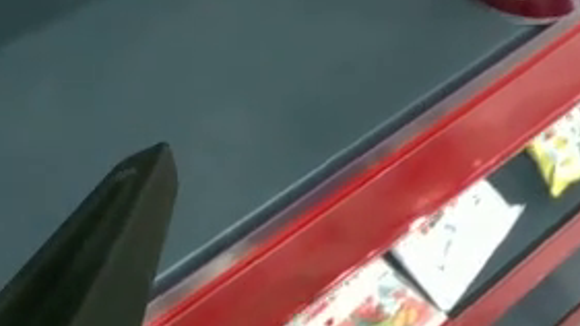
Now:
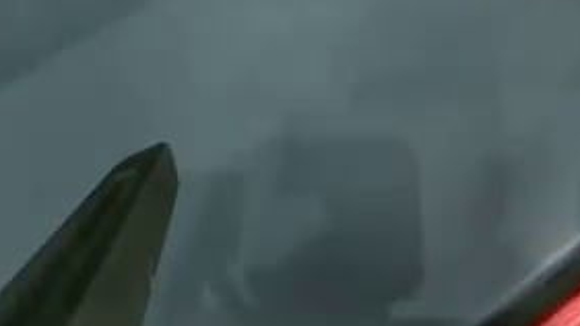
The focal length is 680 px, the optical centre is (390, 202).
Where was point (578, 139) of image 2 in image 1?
[419, 43]
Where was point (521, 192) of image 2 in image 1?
[381, 74]
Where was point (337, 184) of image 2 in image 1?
[263, 73]
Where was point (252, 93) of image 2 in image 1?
[208, 24]
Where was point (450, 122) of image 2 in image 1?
[337, 37]
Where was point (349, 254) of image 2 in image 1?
[270, 111]
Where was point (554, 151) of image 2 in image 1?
[403, 50]
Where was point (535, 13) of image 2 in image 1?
out of view
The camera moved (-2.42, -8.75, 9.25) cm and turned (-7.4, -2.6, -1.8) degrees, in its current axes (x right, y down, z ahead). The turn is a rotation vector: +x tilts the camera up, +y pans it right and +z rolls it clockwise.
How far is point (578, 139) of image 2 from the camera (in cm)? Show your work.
Same point in image 1: (419, 43)
Lens distortion: small
Without the rotation = (419, 43) rotated by (7.4, 2.6, 1.8) degrees = (458, -52)
Disparity in y = -52 − 139 = -191 px
Pixels from centre = -52 − 202 = -254 px
Depth = (focal length × move down − pixels from centre × move ahead) ÷ disparity = (680 × (-8.75) − (-254) × 9.25) ÷ (-191) = (-5950 − (-2349.5)) ÷ (-191) = -3600.5 ÷ (-191) = 18.9 cm
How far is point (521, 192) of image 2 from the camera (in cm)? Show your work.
Same point in image 1: (381, 74)
Lens distortion: small
Without the rotation = (381, 74) rotated by (7.4, 2.6, 1.8) degrees = (418, -20)
Disparity in y = -20 − 192 = -212 px
Pixels from centre = -20 − 202 = -222 px
Depth = (focal length × move down − pixels from centre × move ahead) ÷ disparity = (680 × (-8.75) − (-222) × 9.25) ÷ (-212) = (-5950 − (-2053.5)) ÷ (-212) = -3896.5 ÷ (-212) = 18.4 cm
